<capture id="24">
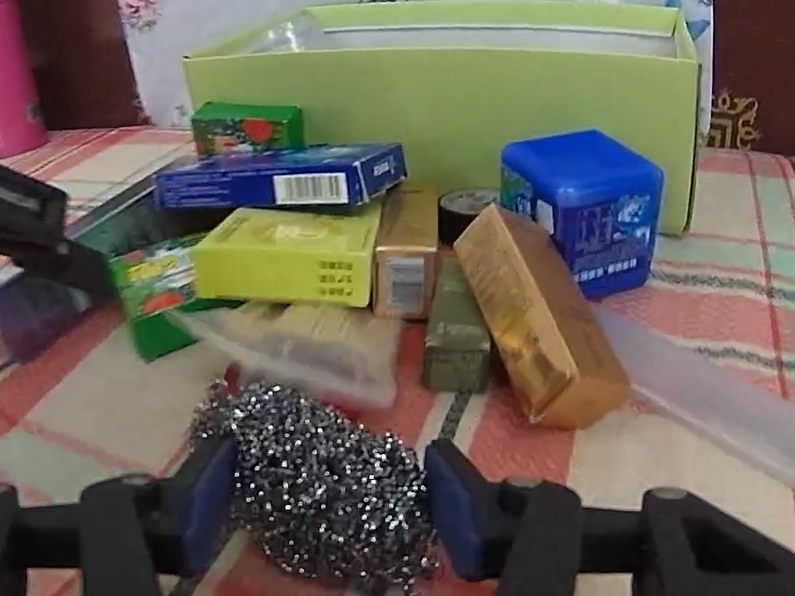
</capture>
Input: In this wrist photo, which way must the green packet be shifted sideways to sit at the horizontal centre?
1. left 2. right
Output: 2. right
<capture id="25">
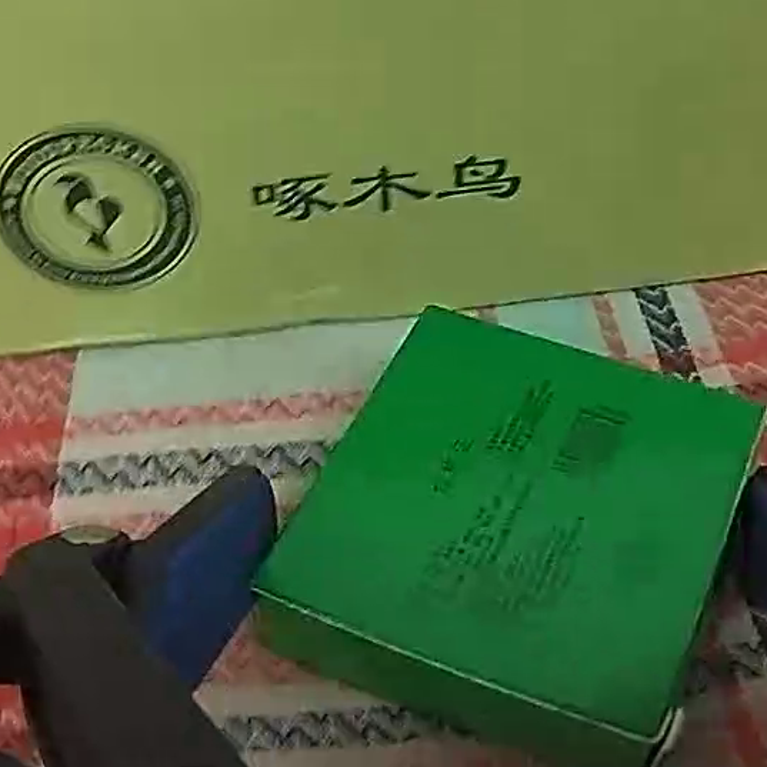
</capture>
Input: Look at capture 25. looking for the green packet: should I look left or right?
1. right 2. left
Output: 1. right
